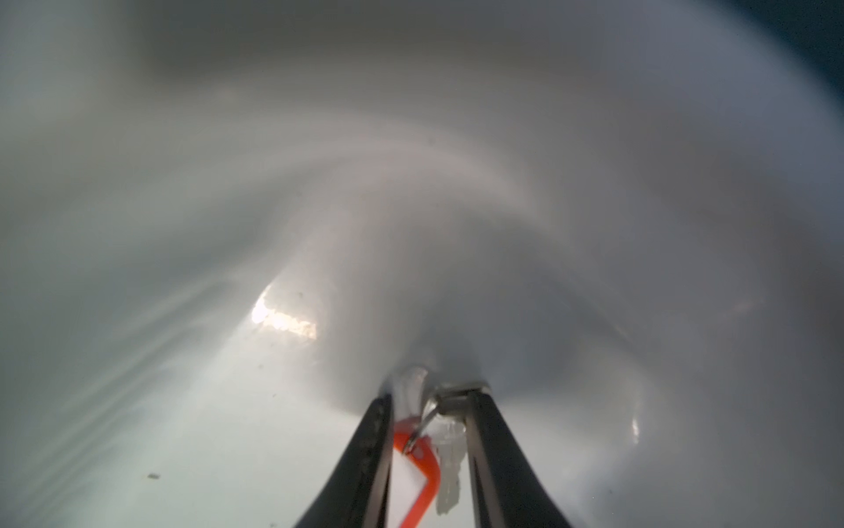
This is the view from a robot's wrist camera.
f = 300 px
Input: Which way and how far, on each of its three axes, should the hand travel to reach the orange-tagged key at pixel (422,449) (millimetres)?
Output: 0 millimeters right, 4 millimeters down, 4 millimeters back
